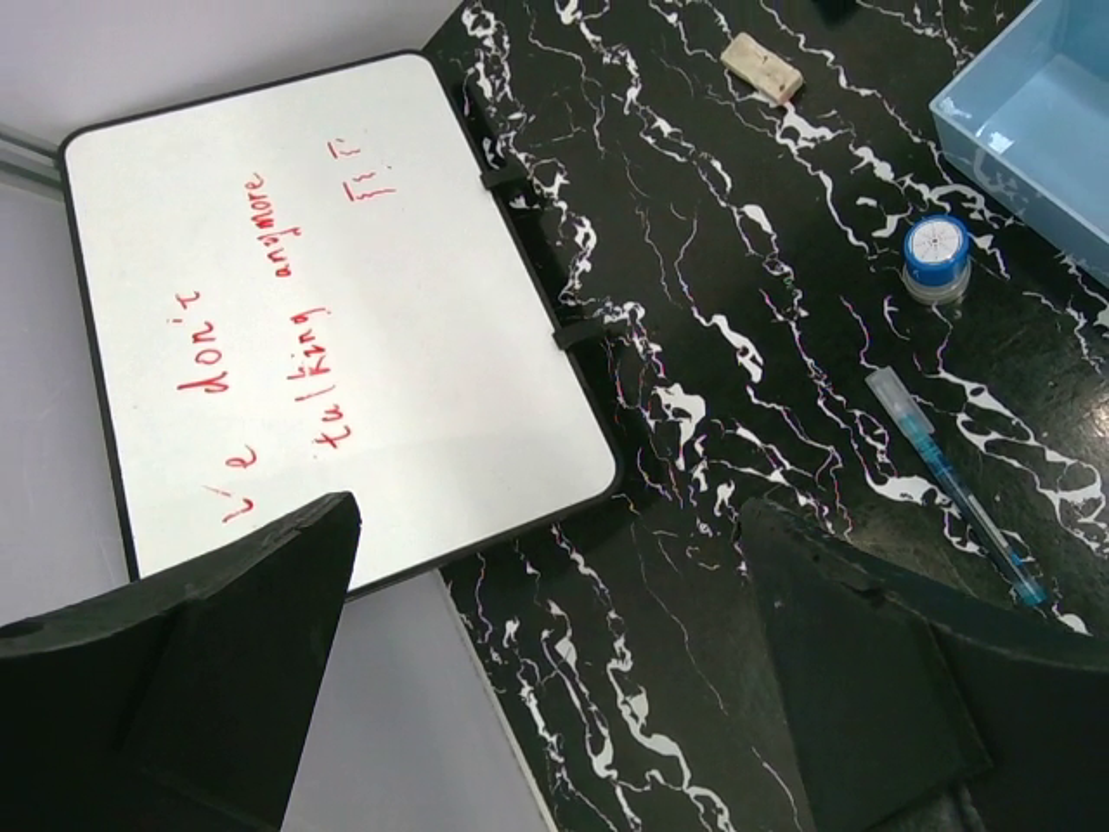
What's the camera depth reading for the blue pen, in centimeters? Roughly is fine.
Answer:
Looks like 37 centimetres.
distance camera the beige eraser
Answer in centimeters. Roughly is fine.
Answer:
I'd say 43 centimetres.
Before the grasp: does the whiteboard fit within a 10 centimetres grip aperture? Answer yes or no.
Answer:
No.
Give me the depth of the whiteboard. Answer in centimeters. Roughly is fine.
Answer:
Somewhere near 46 centimetres.
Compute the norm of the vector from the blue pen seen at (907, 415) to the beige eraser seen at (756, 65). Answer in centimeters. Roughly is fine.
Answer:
Approximately 24 centimetres.
